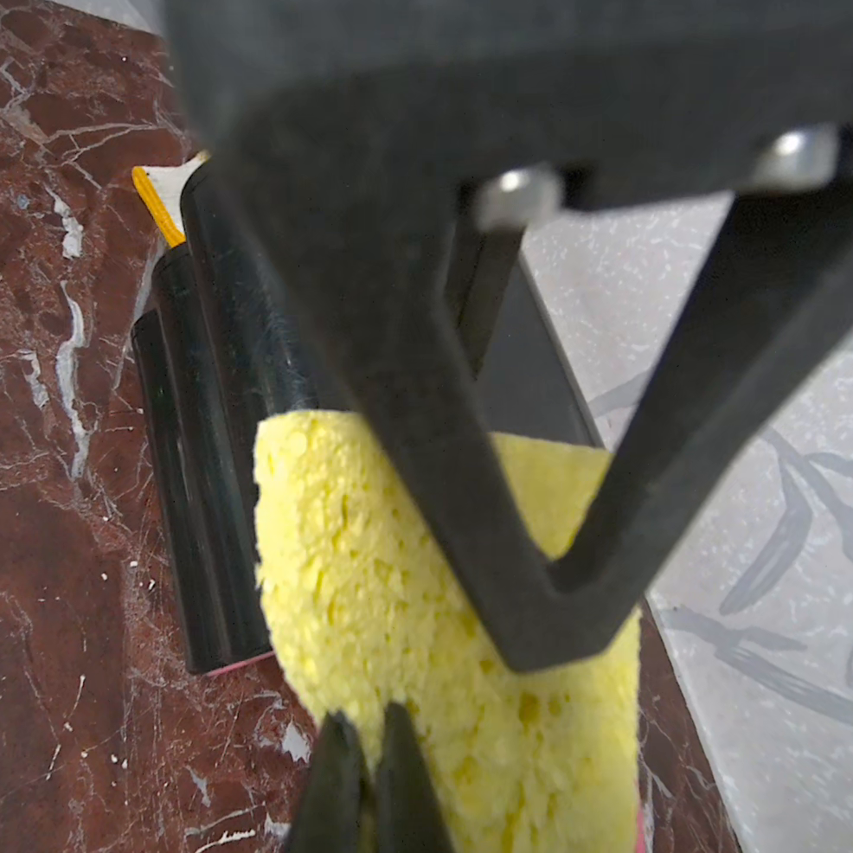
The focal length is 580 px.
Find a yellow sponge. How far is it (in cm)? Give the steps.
Location: (377, 634)
Edges: (261, 425), (633, 848)
Size in the image = √((633 − 261)² + (848 − 425)²) = 563 px
True size ≈ 9.9 cm
Depth = focal length × true size / size in the image = 580 × 9.9 / 563 = 10.2 cm
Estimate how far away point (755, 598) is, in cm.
50.6
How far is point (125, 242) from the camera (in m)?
0.420
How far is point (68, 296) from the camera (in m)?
0.382
